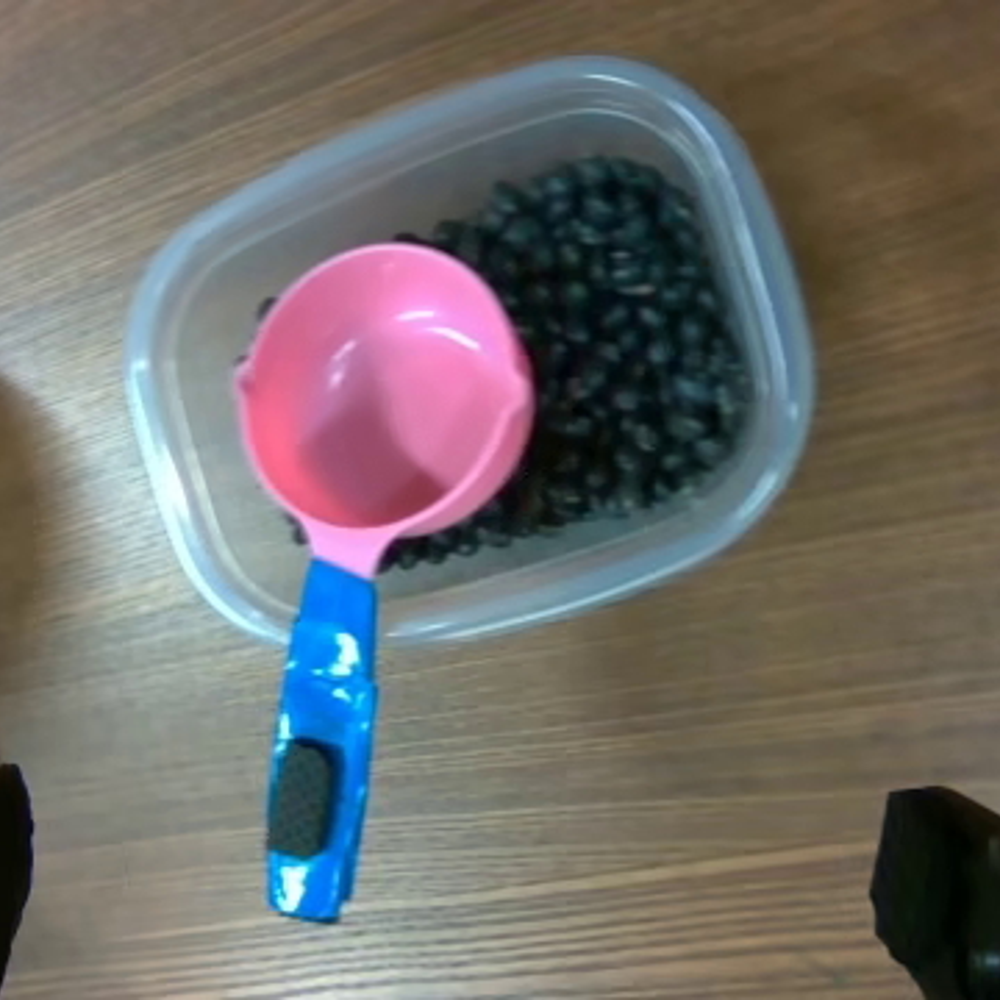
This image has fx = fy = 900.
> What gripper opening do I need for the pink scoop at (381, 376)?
Roughly 7.5 cm.
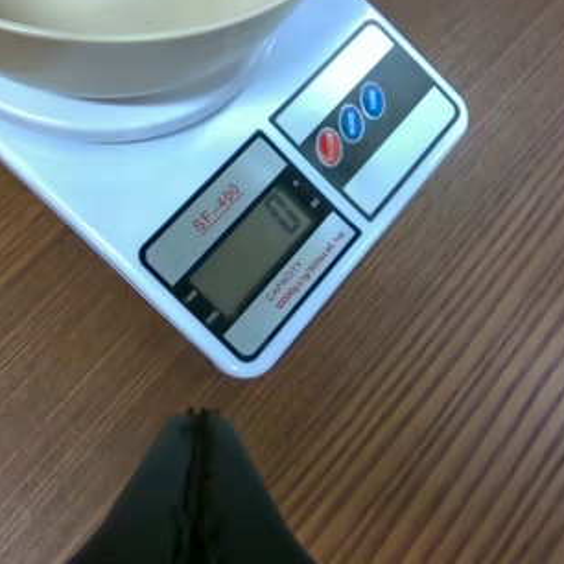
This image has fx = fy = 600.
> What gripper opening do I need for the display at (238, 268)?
Roughly 2.1 cm.
